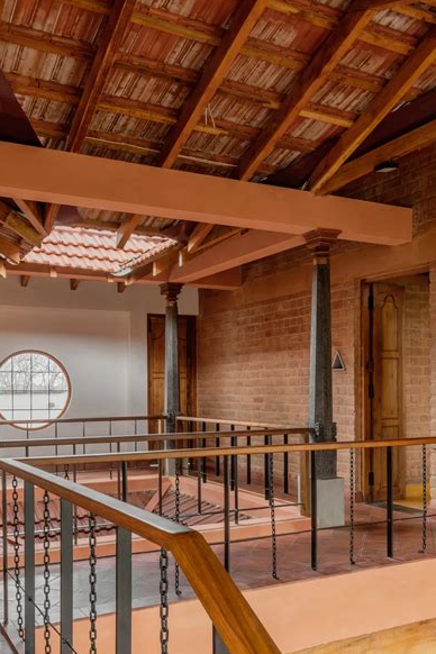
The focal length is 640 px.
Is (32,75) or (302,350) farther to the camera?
(302,350)

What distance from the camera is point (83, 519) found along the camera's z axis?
899 centimetres

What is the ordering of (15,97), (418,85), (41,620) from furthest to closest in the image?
(418,85)
(15,97)
(41,620)

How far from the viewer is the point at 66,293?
1058 cm

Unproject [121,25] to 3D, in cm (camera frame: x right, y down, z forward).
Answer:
(-62, -194, 413)

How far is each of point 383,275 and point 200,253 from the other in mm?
2232

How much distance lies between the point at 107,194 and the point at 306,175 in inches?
81.1

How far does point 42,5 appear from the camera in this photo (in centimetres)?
416

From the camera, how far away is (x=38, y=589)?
4.27 meters

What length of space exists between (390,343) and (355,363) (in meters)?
0.62

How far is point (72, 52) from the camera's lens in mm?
4494

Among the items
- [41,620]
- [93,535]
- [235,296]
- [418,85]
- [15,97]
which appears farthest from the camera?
[235,296]

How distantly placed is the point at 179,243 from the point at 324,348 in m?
2.12

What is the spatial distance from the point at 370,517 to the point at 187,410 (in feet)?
17.9

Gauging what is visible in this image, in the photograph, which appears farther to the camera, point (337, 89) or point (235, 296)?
point (235, 296)

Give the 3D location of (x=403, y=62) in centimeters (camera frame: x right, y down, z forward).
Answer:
(150, -213, 524)

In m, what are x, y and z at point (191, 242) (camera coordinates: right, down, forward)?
(-0.29, -0.92, 6.99)

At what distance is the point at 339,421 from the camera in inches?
312

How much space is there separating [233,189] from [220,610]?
4654 mm

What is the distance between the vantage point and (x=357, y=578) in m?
4.62

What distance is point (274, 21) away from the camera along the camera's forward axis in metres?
4.69

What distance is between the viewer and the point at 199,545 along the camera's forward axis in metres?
1.52

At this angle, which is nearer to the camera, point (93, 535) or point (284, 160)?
point (93, 535)
